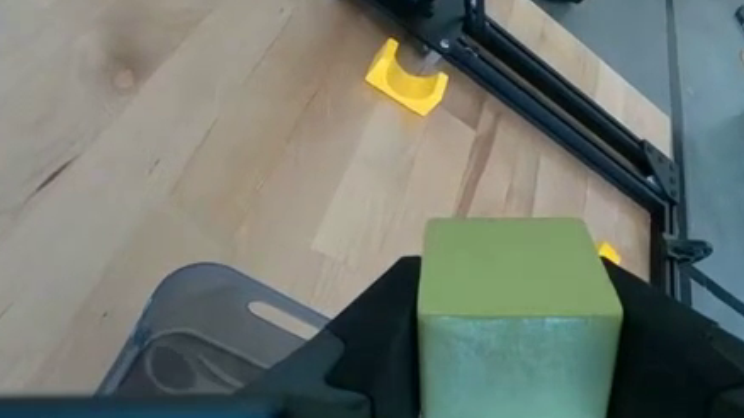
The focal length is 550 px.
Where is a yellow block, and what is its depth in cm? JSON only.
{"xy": [413, 90], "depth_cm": 47.7}
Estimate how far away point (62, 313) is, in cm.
27.5
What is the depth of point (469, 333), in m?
0.085
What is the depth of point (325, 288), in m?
0.364
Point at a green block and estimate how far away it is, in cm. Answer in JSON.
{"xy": [518, 299], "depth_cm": 8.7}
